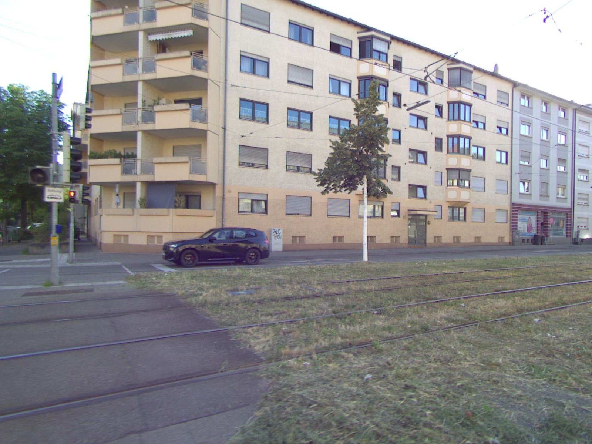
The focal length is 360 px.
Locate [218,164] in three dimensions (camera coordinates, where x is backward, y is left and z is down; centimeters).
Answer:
(-2161, 460, -323)

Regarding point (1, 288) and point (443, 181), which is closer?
point (1, 288)

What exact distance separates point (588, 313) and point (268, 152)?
1922 centimetres

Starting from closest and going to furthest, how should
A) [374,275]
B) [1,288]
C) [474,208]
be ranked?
[1,288], [374,275], [474,208]

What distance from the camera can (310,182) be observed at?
973 inches

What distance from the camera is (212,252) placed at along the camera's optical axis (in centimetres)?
1566

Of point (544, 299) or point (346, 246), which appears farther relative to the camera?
point (346, 246)

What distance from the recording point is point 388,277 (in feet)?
33.6

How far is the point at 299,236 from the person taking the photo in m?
24.4

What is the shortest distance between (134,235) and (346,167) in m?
13.7

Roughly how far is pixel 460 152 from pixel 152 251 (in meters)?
25.7

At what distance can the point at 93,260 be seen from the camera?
53.5 feet

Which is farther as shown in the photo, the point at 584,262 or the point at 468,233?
the point at 468,233

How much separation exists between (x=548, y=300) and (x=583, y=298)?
922mm

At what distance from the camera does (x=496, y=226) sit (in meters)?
35.1

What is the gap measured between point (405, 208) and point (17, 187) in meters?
36.2

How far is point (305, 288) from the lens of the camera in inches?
319

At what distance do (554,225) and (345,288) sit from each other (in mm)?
42793

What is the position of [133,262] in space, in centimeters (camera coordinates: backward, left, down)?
(-1619, 719, 171)

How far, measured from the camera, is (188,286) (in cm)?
826

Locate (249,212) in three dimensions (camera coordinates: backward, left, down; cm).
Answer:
(-2254, 284, -59)

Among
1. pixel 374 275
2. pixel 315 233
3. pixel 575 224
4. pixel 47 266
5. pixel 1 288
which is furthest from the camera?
pixel 575 224

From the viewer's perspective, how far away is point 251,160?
22.7m
